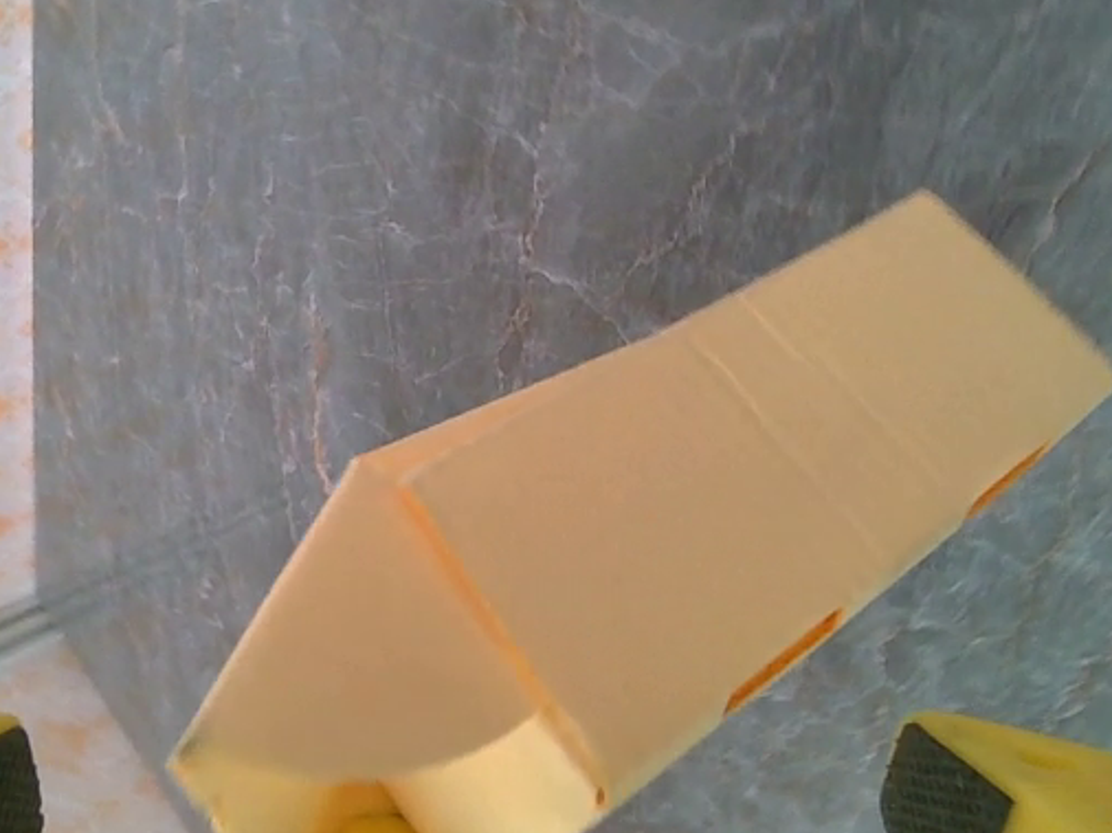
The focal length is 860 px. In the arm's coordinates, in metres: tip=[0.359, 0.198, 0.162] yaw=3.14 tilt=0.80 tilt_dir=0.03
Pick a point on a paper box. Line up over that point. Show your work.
Paper box: at (537, 594)
Spot straight below the gripper: (945, 373)
Error right in the image ~ 0.003 m
Error up in the image ~ 0.019 m (measured parallel to the ground, though from here the point appears below the landing spot)
Image right, in the arm's axes = (cos(yaw), sin(yaw)) = (cos(3.14), sin(3.14)) = (-1.000, 0.002)
Image up, in the arm's axes = (-sin(yaw), cos(yaw)) = (-0.002, -1.000)
Move = error right * image right + error up * image up = 0.003 * (-1.000, 0.002) + 0.019 * (-0.002, -1.000) = (-0.003, -0.019) m
New position = tip + move = (0.359, 0.198) + (-0.003, -0.019) = (0.356, 0.179) m
Length of the move = sqrt((-0.003)**2 + (-0.019)**2) = 0.019 m
Lined up before moving (within 0.02 m)? 0.019 < 0.02, so yes
